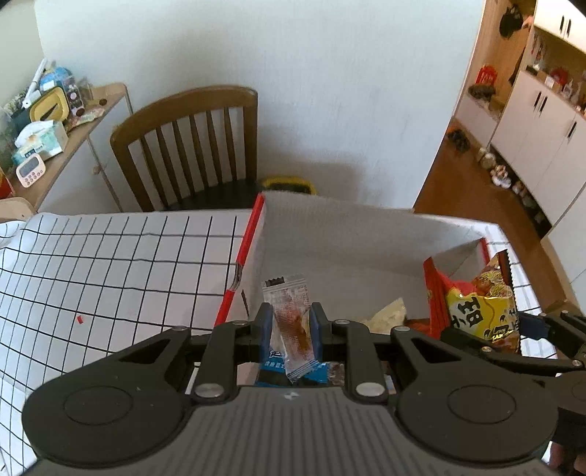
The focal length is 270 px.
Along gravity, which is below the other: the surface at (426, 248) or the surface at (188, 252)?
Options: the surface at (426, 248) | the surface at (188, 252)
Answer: the surface at (188, 252)
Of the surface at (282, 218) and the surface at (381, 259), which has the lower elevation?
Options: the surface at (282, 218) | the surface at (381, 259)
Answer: the surface at (381, 259)
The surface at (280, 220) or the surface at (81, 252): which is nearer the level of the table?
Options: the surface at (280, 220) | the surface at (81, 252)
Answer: the surface at (81, 252)
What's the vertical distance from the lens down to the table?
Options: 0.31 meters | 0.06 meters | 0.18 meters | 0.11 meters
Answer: 0.31 meters
